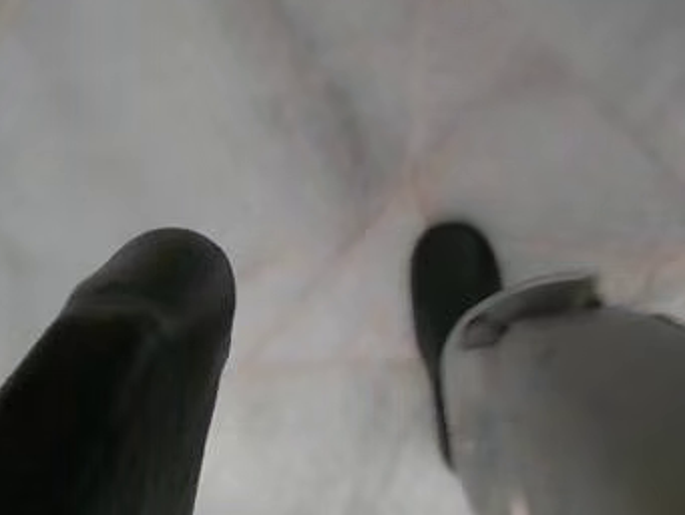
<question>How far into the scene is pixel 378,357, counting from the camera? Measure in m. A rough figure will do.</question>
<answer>I'd estimate 0.61 m.</answer>
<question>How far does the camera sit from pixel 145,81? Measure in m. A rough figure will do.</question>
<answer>The depth is 0.60 m.</answer>
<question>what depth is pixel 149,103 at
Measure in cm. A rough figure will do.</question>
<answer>About 60 cm from the camera.</answer>
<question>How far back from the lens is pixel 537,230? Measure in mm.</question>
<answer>595 mm from the camera.</answer>
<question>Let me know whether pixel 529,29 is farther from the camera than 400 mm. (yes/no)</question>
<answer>Yes.</answer>
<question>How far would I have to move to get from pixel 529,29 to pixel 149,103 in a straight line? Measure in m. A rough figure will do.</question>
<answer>The distance is about 0.28 m.</answer>
